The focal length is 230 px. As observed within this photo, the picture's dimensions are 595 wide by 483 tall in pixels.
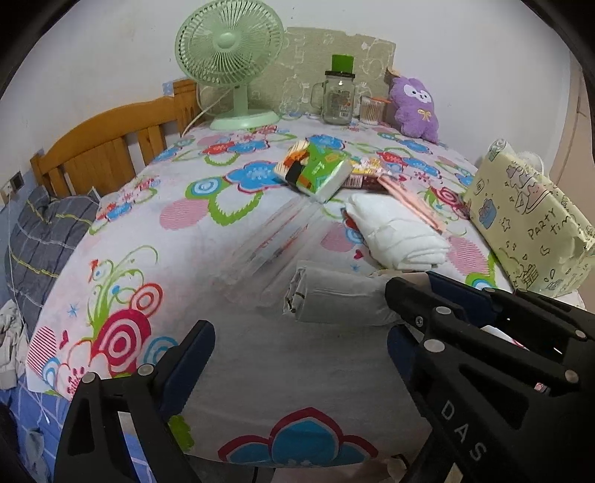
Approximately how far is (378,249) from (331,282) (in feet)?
0.205

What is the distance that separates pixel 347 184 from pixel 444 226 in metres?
0.117

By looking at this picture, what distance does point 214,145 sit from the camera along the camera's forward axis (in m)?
0.356

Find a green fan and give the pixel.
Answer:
[228, 60]

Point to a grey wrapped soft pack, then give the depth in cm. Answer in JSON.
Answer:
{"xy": [334, 297], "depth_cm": 10.9}

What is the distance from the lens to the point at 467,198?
22.0cm

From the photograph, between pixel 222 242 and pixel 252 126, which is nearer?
pixel 222 242

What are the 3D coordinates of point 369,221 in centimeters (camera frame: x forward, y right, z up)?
(17.0, 5.3, 2.9)

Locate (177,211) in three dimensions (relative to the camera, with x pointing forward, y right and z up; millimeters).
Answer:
(210, -128, 51)

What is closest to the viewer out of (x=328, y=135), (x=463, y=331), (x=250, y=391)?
(x=463, y=331)

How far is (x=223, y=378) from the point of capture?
0.351 ft

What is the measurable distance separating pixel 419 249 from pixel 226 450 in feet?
0.565

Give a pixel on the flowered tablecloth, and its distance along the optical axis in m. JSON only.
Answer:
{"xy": [260, 364], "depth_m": 0.114}

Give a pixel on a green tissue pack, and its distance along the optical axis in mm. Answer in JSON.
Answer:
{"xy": [316, 171], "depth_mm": 212}

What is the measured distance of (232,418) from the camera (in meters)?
0.092

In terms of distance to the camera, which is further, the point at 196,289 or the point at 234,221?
the point at 234,221

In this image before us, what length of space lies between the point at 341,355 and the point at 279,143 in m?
0.348

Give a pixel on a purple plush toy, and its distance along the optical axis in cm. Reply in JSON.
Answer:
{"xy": [415, 106], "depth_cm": 43.8}

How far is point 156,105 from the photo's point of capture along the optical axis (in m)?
0.452

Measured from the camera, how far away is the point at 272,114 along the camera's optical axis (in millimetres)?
471

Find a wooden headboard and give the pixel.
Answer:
[111,145]

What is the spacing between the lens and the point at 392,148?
0.375 metres

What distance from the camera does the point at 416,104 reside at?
1.432ft
